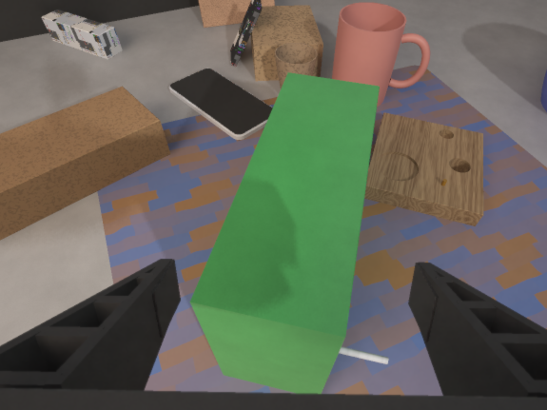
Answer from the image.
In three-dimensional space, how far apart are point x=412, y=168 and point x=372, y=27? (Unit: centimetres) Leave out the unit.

21.2

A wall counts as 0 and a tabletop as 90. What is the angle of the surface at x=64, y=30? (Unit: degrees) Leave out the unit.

0

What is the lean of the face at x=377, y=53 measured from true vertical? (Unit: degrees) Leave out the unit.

0

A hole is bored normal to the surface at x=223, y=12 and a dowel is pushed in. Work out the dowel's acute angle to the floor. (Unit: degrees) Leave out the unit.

24

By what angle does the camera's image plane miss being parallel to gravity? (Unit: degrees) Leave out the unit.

50

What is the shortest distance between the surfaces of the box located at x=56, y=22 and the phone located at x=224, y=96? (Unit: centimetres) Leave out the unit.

13.1

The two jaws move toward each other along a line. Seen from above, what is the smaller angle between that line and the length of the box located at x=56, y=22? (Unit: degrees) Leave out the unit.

26

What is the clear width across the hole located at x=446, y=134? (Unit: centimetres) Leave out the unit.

1.7

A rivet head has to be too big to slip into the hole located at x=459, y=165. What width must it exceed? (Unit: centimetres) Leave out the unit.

2.3

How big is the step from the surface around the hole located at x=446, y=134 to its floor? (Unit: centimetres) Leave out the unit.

0.8

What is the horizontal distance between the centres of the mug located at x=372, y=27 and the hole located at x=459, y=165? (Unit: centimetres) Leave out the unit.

18.7

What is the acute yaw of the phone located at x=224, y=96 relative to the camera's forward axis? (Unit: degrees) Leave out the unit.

43

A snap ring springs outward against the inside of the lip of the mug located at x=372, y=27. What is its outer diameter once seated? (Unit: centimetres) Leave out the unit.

7.5

